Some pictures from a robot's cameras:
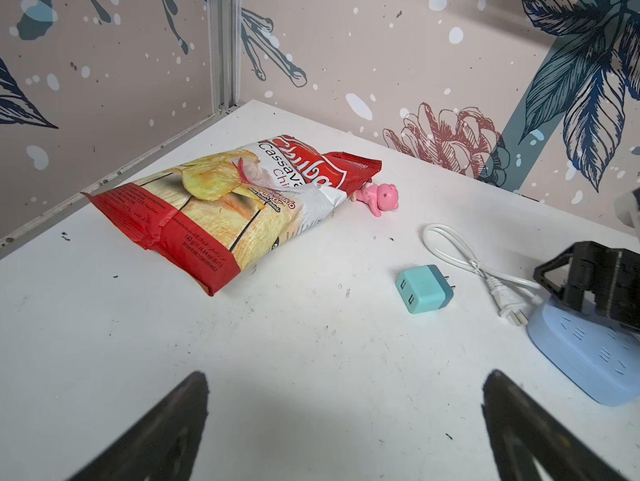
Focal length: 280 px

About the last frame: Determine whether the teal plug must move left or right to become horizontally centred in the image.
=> left
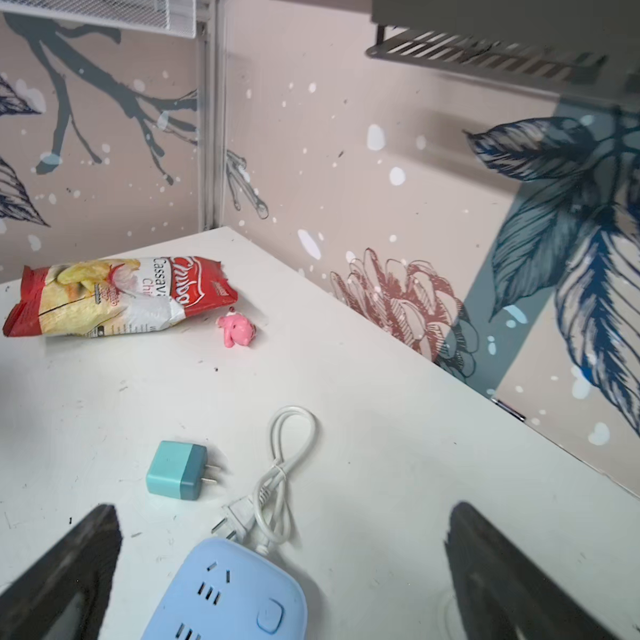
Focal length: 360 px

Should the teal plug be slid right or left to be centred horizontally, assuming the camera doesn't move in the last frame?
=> right
